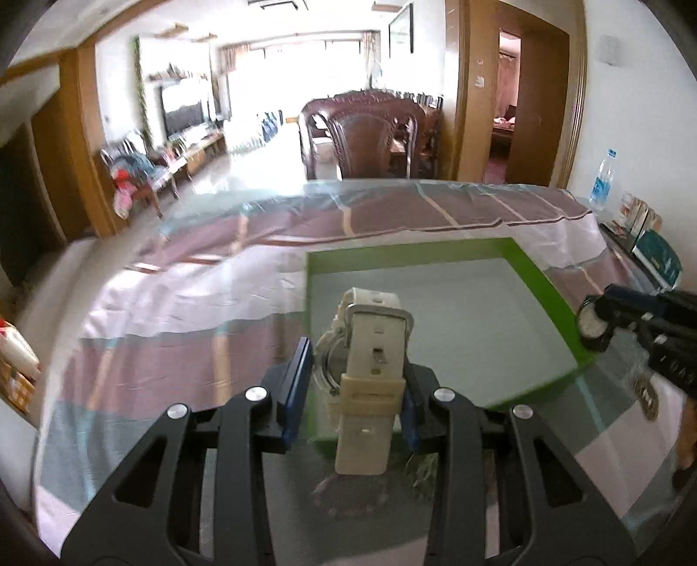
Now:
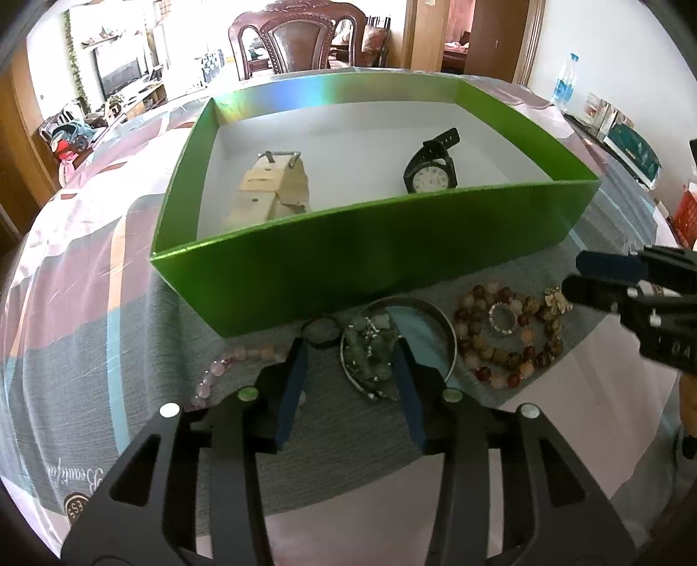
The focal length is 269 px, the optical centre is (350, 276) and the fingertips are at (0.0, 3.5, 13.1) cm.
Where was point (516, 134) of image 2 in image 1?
[545, 305]
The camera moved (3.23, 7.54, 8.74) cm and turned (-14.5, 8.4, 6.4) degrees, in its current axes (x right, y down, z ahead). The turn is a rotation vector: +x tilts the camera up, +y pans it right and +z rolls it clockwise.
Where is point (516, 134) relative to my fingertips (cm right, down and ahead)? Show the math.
Same point in image 1: (545, 305)
Lens distortion: too large to triangulate
Depth by eye ≈ 19.2 cm
Right of the camera ≈ 15.9 cm
Down from the camera ≈ -13.5 cm
From the fingertips = (right, down, depth) - fingertips = (15.9, -13.5, 19.2) - (0.0, 3.5, 13.1) = (15.9, -17.0, 6.1) cm
Between the fingers? no
